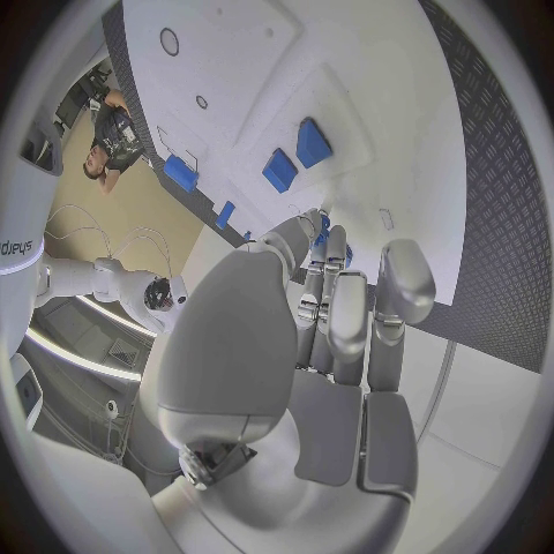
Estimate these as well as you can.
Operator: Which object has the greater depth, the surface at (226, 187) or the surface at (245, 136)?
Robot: the surface at (226, 187)
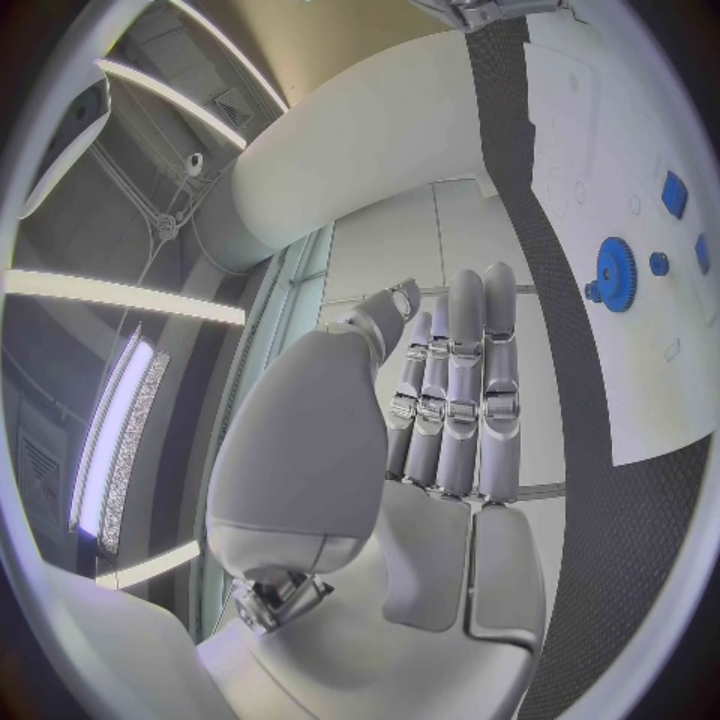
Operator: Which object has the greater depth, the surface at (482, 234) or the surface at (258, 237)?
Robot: the surface at (258, 237)
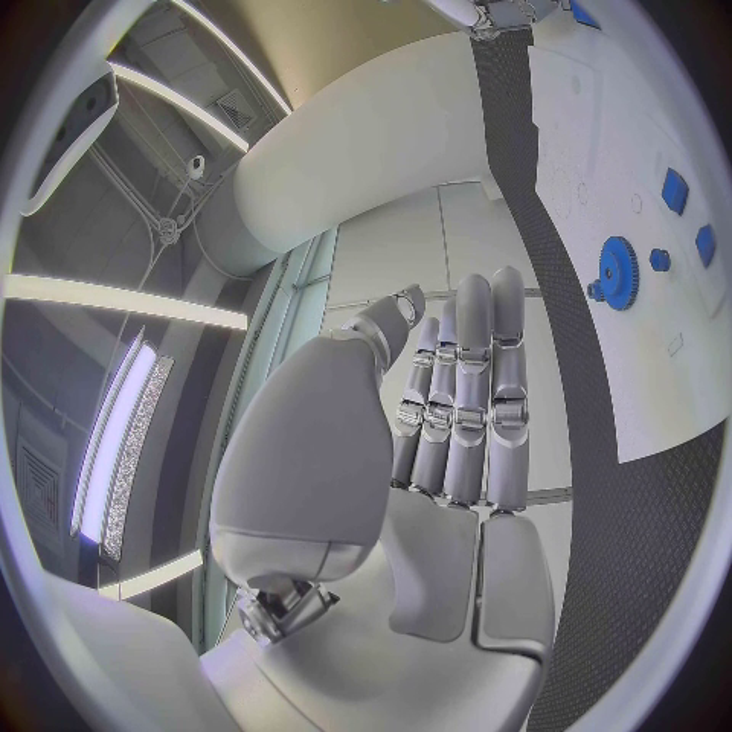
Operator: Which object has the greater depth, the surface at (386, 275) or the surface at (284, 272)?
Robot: the surface at (284, 272)
